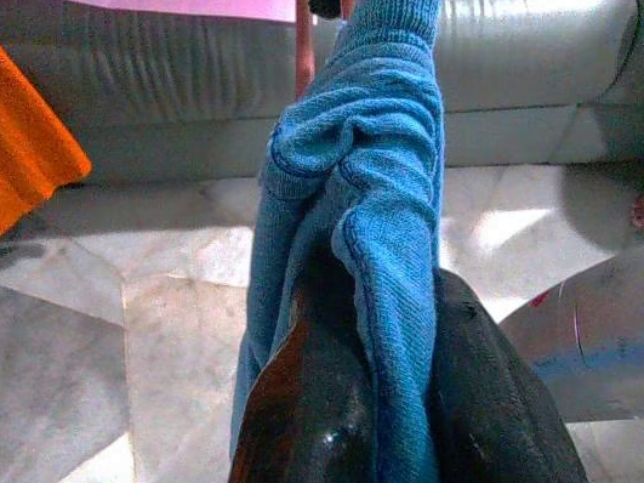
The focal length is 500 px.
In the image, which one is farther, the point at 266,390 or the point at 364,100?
the point at 364,100

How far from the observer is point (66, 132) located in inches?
30.59

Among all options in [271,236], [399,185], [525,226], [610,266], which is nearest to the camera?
[399,185]

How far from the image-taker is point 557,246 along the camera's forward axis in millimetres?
982

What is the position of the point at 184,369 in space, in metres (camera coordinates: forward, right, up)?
(0.840, -0.233, -0.218)

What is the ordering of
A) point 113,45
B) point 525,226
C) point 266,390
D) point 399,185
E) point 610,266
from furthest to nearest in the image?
point 525,226 → point 113,45 → point 610,266 → point 399,185 → point 266,390

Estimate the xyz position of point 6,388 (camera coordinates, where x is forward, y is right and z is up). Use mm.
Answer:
(803, -506, -237)

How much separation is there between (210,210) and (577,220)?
784 mm

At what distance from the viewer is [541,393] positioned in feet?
0.199

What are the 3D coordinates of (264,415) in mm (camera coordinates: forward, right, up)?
(57, -7, -20)

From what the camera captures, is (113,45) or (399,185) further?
(113,45)

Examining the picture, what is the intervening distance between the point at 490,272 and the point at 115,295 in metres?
0.712

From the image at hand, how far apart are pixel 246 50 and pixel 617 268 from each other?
0.645 meters

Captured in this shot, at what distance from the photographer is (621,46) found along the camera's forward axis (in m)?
0.836

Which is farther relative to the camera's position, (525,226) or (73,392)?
(525,226)

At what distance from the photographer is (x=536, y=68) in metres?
0.856

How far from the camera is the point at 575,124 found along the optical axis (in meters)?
0.989

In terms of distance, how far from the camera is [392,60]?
0.347 ft

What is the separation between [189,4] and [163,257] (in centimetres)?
46.2

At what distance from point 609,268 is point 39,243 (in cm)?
99.0

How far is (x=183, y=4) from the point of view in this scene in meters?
0.733

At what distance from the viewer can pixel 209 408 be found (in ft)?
2.628
